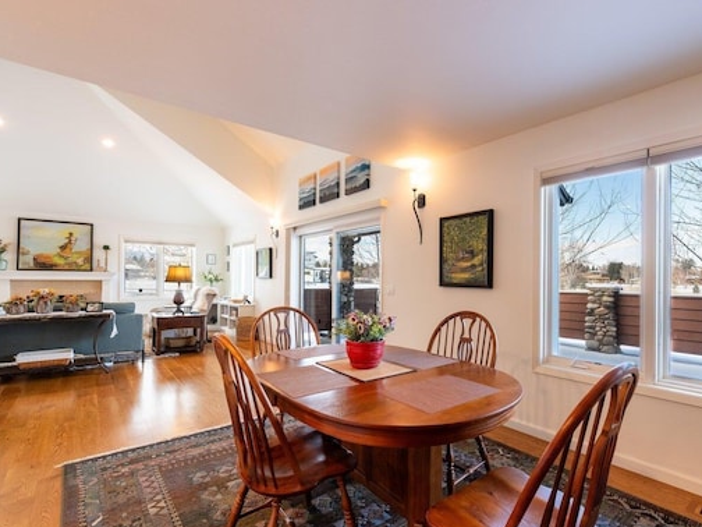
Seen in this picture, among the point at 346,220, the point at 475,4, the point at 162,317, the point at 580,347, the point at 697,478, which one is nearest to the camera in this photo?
the point at 475,4

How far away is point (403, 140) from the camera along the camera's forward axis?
3.01m

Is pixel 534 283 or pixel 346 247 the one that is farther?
pixel 346 247

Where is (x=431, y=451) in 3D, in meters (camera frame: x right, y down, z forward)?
(0.34, 0.79, 1.51)

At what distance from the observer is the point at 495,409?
130 cm

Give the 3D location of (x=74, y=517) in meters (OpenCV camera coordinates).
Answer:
(-1.33, 1.24, 1.90)

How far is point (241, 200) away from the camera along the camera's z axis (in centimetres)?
667

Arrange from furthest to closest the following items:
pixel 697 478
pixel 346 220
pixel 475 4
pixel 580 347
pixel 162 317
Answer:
pixel 162 317 → pixel 346 220 → pixel 580 347 → pixel 697 478 → pixel 475 4

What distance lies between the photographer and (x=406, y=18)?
163cm

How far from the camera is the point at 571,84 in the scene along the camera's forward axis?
205 cm

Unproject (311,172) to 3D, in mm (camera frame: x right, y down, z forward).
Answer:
(-530, -1285, 5390)

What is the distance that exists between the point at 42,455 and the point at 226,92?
8.56ft

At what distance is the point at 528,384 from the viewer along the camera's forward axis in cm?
263

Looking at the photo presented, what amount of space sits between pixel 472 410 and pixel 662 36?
1.88 meters

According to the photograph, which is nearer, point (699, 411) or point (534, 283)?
point (699, 411)

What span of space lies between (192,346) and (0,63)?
14.2ft

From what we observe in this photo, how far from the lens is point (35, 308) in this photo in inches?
176

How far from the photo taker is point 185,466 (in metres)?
2.36

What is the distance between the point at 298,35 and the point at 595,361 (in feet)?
8.64

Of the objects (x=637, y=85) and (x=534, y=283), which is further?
(x=534, y=283)

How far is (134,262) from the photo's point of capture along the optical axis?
825 cm

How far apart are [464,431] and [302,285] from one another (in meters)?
4.76

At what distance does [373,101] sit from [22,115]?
6.21m
